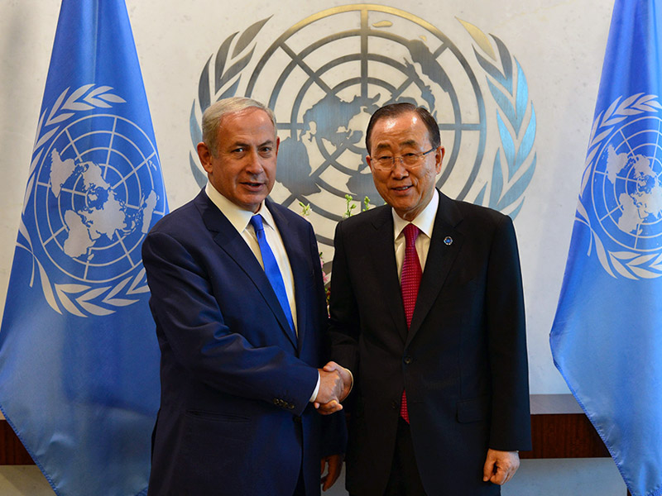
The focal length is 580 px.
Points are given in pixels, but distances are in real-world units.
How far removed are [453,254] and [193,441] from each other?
91 cm

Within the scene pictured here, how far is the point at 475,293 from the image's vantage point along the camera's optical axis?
1690 mm

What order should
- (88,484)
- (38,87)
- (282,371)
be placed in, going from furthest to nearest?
(38,87), (88,484), (282,371)

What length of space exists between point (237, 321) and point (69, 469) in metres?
1.13

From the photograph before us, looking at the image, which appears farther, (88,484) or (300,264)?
(88,484)

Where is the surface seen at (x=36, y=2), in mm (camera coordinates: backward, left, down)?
(-2658, 1354, -1133)

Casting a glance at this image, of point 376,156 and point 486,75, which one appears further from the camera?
point 486,75

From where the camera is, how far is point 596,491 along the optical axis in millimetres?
2746

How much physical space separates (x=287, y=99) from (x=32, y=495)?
7.22 feet

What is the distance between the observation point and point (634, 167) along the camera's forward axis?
2309mm

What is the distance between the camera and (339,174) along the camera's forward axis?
8.89 ft

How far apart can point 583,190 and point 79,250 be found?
6.78ft

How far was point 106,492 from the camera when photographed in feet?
7.30

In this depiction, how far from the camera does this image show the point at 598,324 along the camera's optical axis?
2.35m

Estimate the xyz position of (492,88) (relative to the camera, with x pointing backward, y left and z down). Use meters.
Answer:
(-2.70, -0.75, -0.75)

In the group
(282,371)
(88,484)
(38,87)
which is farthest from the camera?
(38,87)

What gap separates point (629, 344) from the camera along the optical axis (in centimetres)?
230

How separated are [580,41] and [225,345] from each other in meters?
2.22

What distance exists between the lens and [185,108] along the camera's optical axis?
2695mm

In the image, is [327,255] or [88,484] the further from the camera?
[327,255]

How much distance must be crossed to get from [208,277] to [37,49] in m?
1.76

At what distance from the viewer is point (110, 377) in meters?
2.26

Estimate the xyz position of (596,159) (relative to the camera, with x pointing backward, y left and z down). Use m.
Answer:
(-2.39, -1.10, -0.36)
